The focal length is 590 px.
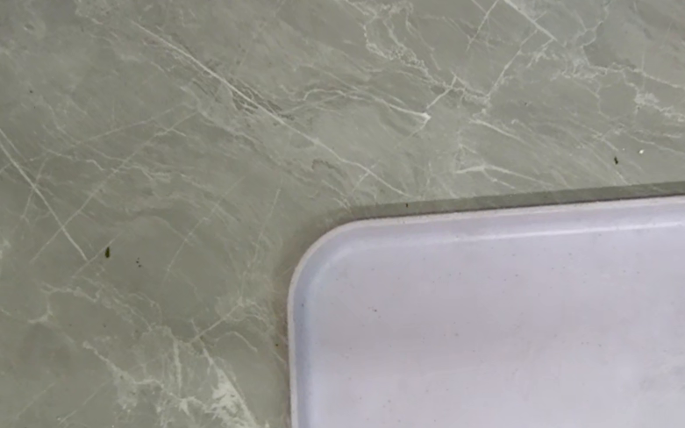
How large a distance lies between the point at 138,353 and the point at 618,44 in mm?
259

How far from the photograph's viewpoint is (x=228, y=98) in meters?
0.297

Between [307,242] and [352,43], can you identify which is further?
[352,43]

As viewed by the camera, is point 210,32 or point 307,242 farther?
point 210,32

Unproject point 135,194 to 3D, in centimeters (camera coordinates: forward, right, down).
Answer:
(29.0, -9.4, -0.6)

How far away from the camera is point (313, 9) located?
303 millimetres

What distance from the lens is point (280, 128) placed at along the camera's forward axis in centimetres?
28.9

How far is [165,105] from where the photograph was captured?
0.299 m

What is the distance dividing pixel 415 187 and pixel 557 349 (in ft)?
0.307

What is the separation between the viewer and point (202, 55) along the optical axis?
30.4 cm

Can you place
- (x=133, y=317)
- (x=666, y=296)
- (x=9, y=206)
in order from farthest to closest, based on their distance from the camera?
(x=9, y=206) → (x=133, y=317) → (x=666, y=296)

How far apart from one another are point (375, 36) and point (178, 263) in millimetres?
136

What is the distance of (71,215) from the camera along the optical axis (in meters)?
0.291

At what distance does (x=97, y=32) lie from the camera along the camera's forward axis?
1.030 feet

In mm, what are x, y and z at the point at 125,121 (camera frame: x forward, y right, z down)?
(300, -100, -38)

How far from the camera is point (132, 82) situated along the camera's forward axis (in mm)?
305

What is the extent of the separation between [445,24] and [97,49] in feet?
0.547

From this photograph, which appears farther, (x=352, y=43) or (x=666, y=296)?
(x=352, y=43)

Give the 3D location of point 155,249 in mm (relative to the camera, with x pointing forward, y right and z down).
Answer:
(282, -84, 18)

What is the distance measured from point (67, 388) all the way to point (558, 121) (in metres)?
0.250

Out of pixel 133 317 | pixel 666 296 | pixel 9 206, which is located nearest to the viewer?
pixel 666 296

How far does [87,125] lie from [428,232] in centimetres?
16.8

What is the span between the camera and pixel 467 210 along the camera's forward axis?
0.879 feet
